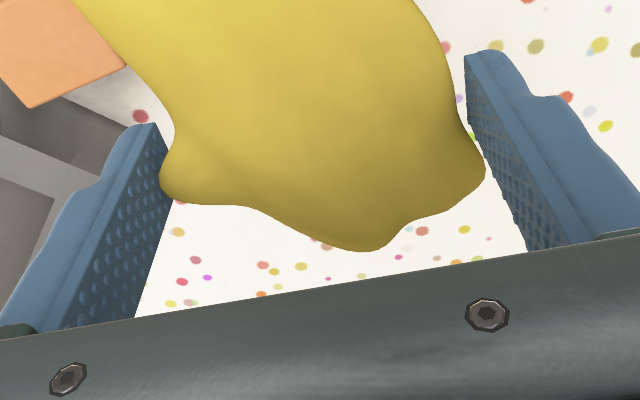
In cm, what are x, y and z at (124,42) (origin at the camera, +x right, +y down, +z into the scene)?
(-4.4, -3.5, 12.0)

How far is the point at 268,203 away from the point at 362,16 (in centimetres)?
5.2

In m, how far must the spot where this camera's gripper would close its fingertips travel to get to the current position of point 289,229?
0.198

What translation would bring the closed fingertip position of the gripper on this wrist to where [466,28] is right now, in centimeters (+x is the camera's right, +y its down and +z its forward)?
(7.3, -6.0, 10.7)

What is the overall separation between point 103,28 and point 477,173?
10.3cm

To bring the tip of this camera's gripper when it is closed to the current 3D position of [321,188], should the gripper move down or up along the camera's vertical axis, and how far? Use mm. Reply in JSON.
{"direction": "down", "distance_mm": 20}

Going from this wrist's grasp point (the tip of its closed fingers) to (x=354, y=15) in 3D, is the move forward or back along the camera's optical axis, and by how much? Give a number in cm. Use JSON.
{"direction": "back", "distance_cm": 3.3}

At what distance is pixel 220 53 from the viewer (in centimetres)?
11.6

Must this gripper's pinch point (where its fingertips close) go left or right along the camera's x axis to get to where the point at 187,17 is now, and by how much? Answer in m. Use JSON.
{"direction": "left", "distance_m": 0.025}

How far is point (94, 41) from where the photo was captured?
20.7cm

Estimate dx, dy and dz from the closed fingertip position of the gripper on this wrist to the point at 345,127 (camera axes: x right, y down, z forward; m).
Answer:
(0.009, 0.005, -0.020)

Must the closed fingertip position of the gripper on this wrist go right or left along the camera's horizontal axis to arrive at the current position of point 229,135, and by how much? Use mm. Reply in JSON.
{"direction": "left", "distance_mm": 19}

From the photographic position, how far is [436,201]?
0.149 m

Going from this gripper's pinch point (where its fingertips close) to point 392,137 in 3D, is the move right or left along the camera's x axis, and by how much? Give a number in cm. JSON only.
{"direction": "right", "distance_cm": 2.1}

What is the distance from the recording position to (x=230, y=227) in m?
0.342

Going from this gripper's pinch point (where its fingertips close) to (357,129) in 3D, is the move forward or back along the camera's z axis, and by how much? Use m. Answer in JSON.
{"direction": "back", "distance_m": 0.019}

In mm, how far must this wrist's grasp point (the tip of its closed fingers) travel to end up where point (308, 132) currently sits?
24

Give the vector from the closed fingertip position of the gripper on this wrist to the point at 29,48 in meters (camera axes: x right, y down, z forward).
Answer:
(-0.111, -0.036, 0.057)

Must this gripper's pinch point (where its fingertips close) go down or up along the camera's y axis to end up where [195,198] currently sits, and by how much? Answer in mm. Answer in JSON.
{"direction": "down", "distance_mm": 22}
